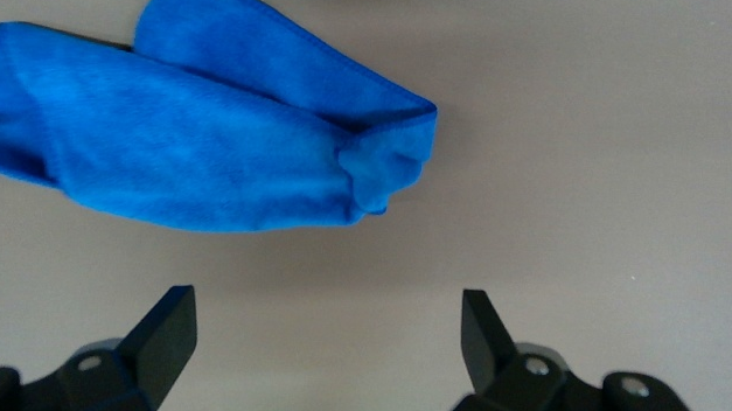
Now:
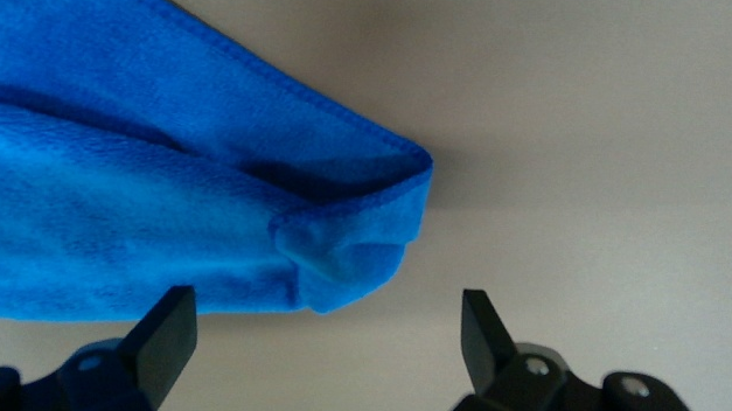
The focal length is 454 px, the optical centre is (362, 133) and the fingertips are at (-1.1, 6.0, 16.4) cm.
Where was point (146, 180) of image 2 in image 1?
[262, 119]
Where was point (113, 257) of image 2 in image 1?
[235, 178]
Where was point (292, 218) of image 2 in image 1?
[349, 141]
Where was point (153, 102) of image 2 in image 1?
[267, 72]
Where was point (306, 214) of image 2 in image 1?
[358, 135]
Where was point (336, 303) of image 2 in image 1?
[377, 195]
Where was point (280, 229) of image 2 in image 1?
[341, 150]
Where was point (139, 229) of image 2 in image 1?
[253, 157]
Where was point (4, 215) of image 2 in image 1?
[178, 144]
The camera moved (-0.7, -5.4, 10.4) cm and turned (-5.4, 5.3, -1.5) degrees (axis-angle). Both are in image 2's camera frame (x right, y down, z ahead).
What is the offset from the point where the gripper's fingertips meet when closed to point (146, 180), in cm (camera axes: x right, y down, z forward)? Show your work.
In image 1: (262, 119)
Lens distortion: small
Corrected for the turn = (262, 119) rotated by (5.4, -5.3, 1.5) degrees = (217, 72)
Disparity in y = 72 - 180 = -108 px
Pixels from centre = 72 - 133 = -61 px
Depth = (focal length · move down - pixels from centre · move ahead) / disparity = (454 · (-5.4) - (-61) · 10.4) / (-108) = (-2451.6 - (-634.4)) / (-108) = -1817.2 / (-108) = 16.8 cm
Right of the camera = (x - centre x) · depth / focal length = (146 - 362) · 16.8 / 454 = -8.0 cm
Down from the camera = (y - centre y) · depth / focal length = (180 - 133) · 16.8 / 454 = 1.7 cm
From the fingertips = (right, down, depth) - fingertips = (-8.0, 1.7, 16.8) - (-1.1, 6.0, 16.4) = (-6.9, -4.3, 0.4) cm
If I closed now, would that point be between the fingertips? no
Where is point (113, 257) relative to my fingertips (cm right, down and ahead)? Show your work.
In image 1: (235, 178)
Lens distortion: small
Corrected for the turn = (235, 178) rotated by (5.4, -5.3, 1.5) degrees = (188, 132)
Disparity in y = 132 - 257 = -125 px
Pixels from centre = 132 - 133 = -1 px
Depth = (focal length · move down - pixels from centre · move ahead) / disparity = (454 · (-5.4) - (-1) · 10.4) / (-125) = (-2451.6 - (-10.4)) / (-125) = -2441.2 / (-125) = 19.5 cm
Right of the camera = (x - centre x) · depth / focal length = (113 - 362) · 19.5 / 454 = -10.7 cm
Down from the camera = (y - centre y) · depth / focal length = (257 - 133) · 19.5 / 454 = 5.3 cm
From the fingertips = (right, down, depth) - fingertips = (-10.7, 5.3, 19.5) - (-1.1, 6.0, 16.4) = (-9.6, -0.7, 3.1) cm
If I closed now, would that point be between the fingertips? no
